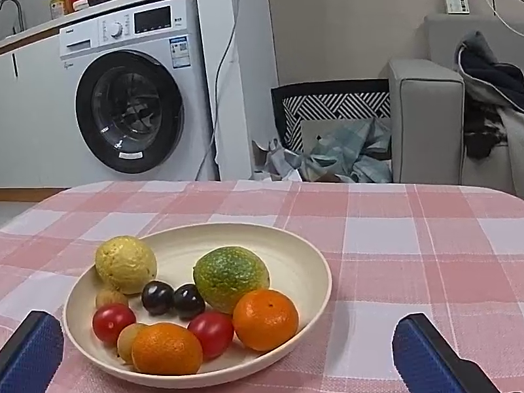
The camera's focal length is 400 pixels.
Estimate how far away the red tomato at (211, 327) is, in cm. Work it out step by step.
Physical size ≈ 2.7 cm
Endpoints: (204, 313), (224, 352)
Apparent size = √((224 - 204)² + (352 - 313)²) = 44 px
Distance from the camera = focal length · physical size / apparent size = 400 · 2.7 / 44 = 24.5 cm
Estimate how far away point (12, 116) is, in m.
1.795
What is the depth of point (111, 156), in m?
1.514
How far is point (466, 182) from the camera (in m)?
0.964
